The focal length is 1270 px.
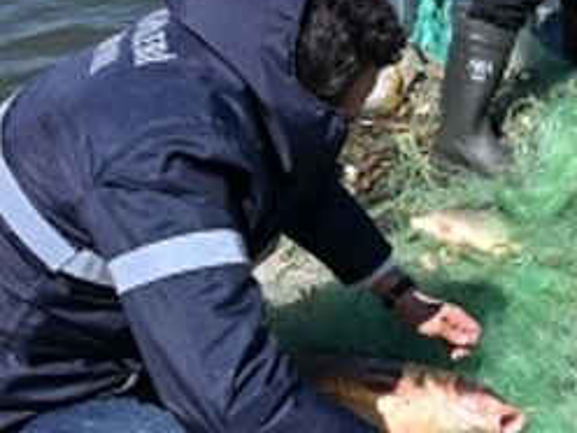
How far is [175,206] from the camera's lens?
2.41 metres

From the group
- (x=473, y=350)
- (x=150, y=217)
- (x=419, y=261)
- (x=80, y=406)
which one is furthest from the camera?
(x=419, y=261)

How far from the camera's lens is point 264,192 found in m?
2.63

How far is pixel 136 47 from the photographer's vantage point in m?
2.61

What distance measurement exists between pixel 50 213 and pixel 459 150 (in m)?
2.64

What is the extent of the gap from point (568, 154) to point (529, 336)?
3.75 ft

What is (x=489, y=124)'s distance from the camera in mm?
5239

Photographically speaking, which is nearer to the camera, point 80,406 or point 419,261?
point 80,406

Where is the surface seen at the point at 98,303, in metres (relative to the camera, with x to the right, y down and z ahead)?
(-0.41, 0.19, 2.79)

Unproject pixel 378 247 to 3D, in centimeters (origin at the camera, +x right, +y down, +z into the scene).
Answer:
(25, 9, 352)

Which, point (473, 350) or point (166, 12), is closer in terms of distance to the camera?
point (166, 12)

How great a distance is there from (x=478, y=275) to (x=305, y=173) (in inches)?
64.2

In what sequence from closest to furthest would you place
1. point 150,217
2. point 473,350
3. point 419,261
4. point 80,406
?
1. point 150,217
2. point 80,406
3. point 473,350
4. point 419,261

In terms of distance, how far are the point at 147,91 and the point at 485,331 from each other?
175 cm

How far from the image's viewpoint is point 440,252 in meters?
4.44

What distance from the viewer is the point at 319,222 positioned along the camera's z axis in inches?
136

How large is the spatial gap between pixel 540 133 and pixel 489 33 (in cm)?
44

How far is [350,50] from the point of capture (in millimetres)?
2507

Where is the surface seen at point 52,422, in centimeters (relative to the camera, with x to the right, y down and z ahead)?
(-54, 48, 299)

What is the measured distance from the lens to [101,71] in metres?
2.61

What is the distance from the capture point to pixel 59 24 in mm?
9377

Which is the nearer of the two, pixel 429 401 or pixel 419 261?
pixel 429 401

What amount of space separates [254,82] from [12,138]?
21.4 inches
